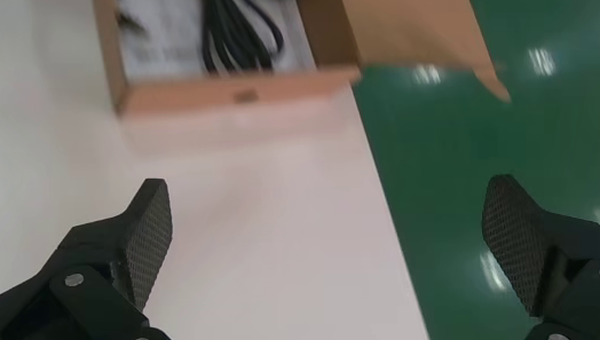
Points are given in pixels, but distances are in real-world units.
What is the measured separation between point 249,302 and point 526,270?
24.5 cm

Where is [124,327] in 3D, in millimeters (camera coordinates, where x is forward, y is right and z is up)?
(85, -30, -27)

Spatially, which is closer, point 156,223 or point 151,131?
point 156,223

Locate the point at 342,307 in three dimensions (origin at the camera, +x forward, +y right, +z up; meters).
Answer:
(0.376, 0.032, -0.103)

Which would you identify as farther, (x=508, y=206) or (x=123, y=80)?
(x=123, y=80)

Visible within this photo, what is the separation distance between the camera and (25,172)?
0.291 metres

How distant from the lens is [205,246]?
336mm

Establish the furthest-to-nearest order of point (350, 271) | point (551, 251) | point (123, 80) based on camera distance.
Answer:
point (350, 271), point (123, 80), point (551, 251)

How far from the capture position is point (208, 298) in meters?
0.328

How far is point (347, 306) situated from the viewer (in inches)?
14.91

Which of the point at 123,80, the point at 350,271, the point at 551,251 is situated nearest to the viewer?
the point at 551,251

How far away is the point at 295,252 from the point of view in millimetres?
369

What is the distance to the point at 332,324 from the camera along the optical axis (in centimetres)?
36.8

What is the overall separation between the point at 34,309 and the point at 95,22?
0.944ft

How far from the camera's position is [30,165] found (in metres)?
0.293

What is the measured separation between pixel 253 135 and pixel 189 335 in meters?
0.149

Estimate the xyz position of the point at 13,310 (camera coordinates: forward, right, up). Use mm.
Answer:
(92, -53, -26)

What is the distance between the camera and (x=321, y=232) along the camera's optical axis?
1.264 feet

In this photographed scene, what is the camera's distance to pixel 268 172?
0.377 meters

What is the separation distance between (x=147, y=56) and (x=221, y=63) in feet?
0.178

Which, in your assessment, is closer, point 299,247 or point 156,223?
point 156,223

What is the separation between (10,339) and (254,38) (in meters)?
0.322

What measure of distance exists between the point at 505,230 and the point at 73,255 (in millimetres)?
108
